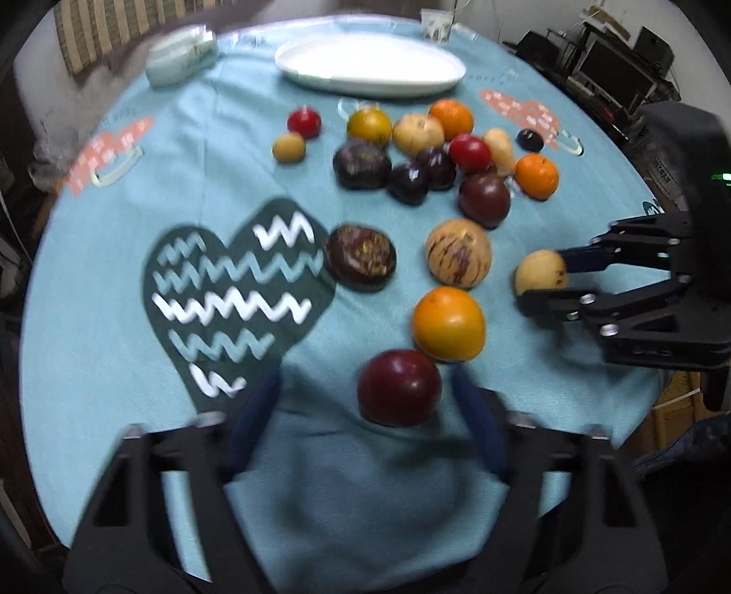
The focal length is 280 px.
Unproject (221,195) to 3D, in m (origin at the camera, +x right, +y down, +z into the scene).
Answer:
(-0.109, -0.071, 0.185)

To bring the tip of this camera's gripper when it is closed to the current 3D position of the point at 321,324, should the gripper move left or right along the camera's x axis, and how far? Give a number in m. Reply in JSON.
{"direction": "left", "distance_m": 0.024}

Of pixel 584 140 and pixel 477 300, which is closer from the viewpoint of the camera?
pixel 477 300

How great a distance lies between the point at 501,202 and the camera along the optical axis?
0.566 feet

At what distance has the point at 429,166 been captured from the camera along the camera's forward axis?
0.189 metres

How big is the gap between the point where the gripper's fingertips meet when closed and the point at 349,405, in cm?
2.6

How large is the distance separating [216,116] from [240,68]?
159mm

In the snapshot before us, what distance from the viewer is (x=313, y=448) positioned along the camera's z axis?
4.92 inches

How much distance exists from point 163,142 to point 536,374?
395 millimetres

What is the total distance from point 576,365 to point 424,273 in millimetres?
130

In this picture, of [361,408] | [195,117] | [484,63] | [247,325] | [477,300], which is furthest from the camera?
[484,63]

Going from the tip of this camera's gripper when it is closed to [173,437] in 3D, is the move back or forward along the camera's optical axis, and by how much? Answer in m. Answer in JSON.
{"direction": "back", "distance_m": 0.067}

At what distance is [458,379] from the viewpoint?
10.7cm

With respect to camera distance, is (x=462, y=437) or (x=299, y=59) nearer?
(x=462, y=437)

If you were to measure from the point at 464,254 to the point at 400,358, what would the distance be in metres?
0.069

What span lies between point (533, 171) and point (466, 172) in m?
0.080

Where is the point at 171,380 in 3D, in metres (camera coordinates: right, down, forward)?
(-0.114, 0.053, 0.130)

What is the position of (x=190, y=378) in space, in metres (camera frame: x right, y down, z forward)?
(-0.100, 0.051, 0.133)

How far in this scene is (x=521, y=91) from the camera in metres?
0.333

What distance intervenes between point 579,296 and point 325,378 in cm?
14.6

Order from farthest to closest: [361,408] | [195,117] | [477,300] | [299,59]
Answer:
[299,59], [195,117], [477,300], [361,408]

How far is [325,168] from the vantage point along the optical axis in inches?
8.10

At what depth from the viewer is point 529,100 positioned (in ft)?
1.052

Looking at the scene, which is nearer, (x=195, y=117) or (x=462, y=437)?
(x=462, y=437)

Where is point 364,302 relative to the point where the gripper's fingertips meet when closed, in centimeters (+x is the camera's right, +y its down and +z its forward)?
(0.0, -2.8, 3.0)

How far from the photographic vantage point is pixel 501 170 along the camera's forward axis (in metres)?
0.211

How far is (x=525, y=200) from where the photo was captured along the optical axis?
21.7 cm
